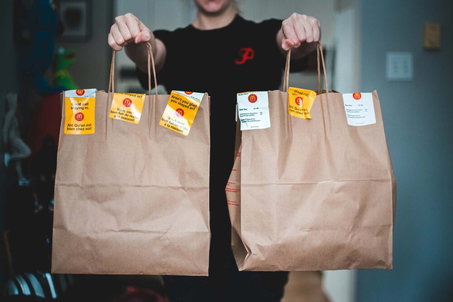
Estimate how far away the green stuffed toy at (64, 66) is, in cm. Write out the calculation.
Opposite edges: (62, 47), (65, 90)
True size ~ 20.3 cm
Apparent size = sqrt((65 - 62)**2 + (90 - 47)**2) = 43 px
Focal length ~ 320 px
Distance from the camera = focal length * true size / apparent size = 320 * 20.3 / 43 = 151.1 cm
